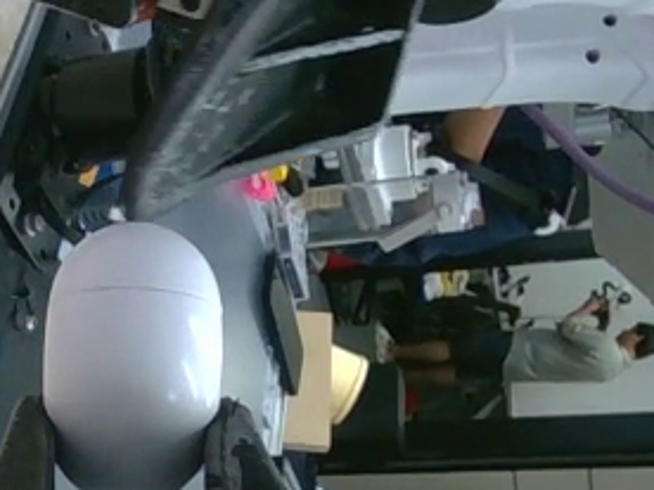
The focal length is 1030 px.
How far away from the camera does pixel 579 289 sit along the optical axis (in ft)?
15.202

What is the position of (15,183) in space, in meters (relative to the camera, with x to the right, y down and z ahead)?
(-0.166, -0.033, 0.527)

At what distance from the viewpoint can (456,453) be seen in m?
4.418

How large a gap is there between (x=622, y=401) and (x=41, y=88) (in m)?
4.319

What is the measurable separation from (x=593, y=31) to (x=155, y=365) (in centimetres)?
44.9

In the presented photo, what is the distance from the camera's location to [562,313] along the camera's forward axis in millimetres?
4634

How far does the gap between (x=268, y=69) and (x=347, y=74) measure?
3.0 centimetres

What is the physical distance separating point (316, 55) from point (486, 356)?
4.437 m

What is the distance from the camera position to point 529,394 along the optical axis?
15.101 ft

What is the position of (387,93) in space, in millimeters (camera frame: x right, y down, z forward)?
(12, -34, 237)

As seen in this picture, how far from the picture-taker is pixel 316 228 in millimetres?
1259

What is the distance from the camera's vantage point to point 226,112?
7.78 inches

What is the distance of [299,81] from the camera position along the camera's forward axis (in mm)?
225

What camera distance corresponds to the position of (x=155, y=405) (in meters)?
0.125

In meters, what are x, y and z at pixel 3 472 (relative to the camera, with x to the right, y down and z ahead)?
(-0.036, 0.025, 0.108)

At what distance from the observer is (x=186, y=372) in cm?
12.8
